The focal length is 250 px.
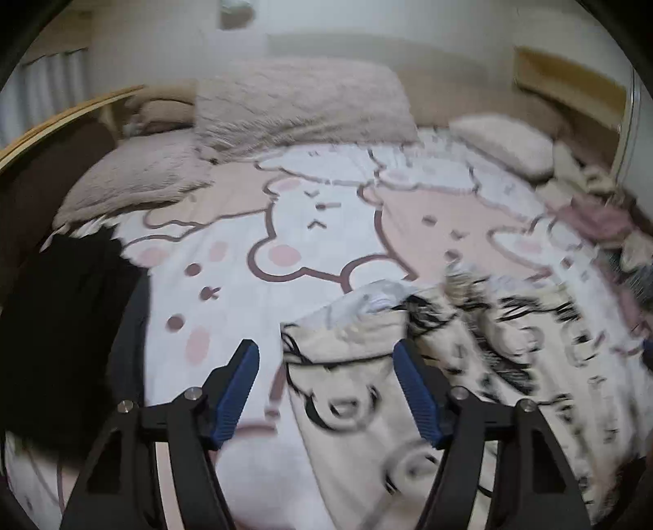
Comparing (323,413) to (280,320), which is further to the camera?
(280,320)

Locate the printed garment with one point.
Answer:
(449, 367)

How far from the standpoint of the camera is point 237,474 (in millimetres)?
146

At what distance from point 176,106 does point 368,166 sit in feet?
2.067

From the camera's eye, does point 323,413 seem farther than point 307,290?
No

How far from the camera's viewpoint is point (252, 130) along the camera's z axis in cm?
56.8

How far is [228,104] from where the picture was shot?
1.745ft

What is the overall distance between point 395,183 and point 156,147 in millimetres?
578

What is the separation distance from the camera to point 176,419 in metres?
0.058

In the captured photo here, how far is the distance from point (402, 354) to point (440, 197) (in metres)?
0.417

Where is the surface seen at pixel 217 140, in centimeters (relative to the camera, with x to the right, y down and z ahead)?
(-28.4, -36.9, 55.5)

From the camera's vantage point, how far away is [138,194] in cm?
39.4

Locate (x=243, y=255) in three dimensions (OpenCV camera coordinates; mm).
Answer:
(-109, -32, 329)

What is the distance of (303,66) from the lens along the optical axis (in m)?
0.567

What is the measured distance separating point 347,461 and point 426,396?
0.133 metres

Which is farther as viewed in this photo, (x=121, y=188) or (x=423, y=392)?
(x=121, y=188)

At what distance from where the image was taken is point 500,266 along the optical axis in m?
0.300

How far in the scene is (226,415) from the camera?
71 millimetres
